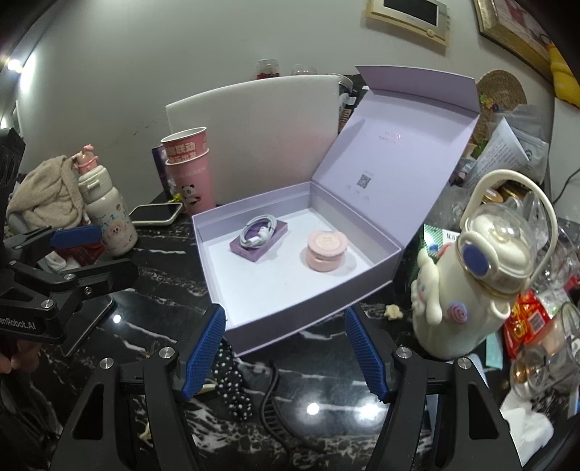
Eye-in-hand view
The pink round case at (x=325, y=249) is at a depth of 28.8 cm.
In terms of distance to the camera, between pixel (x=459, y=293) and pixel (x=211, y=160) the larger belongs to pixel (x=211, y=160).
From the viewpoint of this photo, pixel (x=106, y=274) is 9.6 cm away.
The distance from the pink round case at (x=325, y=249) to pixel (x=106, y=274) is 24.6 cm.
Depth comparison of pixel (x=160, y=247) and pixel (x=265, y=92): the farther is pixel (x=160, y=247).
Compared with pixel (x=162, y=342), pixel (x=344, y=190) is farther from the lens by 10.1 cm.
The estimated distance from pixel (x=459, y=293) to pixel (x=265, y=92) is 38.4 cm.
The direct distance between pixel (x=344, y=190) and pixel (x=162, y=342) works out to 33.9 cm.
